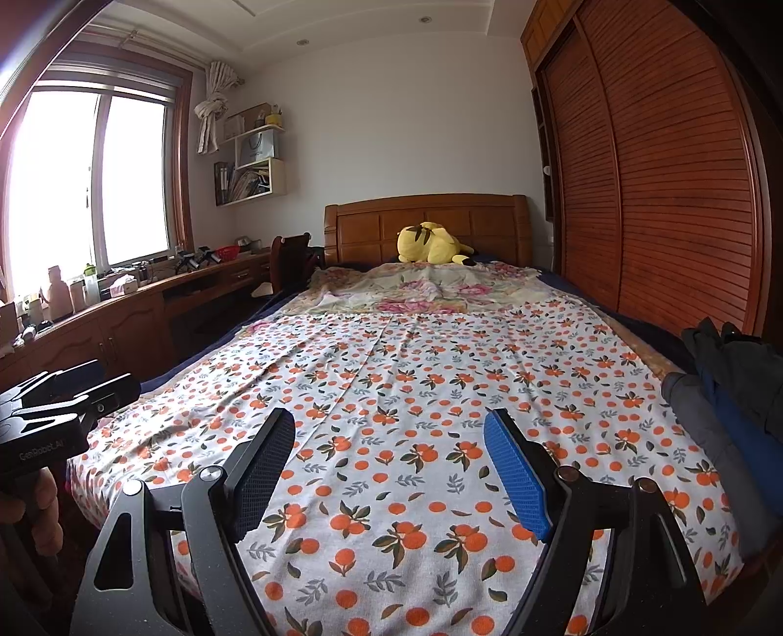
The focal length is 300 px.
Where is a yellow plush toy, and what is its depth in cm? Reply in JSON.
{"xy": [430, 244], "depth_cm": 173.4}
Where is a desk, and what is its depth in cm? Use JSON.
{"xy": [147, 303], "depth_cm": 102.8}
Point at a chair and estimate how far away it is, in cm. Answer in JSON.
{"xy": [288, 259], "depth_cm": 153.9}
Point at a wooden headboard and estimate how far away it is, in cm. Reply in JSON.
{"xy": [425, 215], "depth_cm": 191.6}
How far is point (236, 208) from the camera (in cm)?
215.7
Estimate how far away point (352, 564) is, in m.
0.241
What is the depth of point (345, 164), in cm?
196.7
